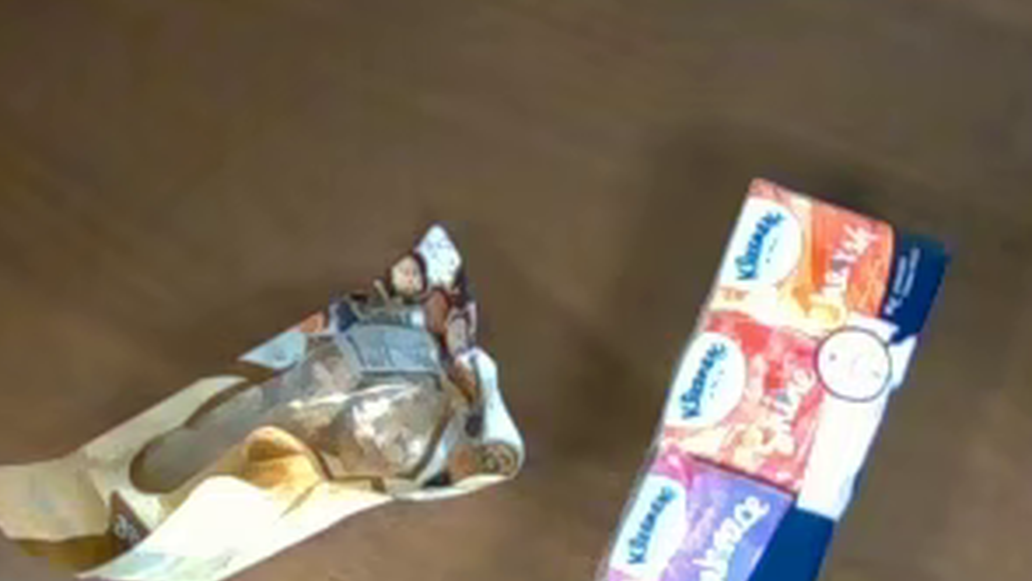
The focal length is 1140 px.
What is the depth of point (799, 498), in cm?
38.4
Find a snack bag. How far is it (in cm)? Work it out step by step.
Location: (351, 421)
Opposite edges: (67, 565), (476, 350)
Size in pixels = √((476 − 67)² + (565 − 350)²) = 462 px
True size ≈ 17.7 cm
Depth = focal length × true size ÷ size in pixels = 1140 × 17.7 ÷ 462 = 43.7 cm
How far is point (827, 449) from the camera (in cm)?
38.6
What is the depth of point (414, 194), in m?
0.495
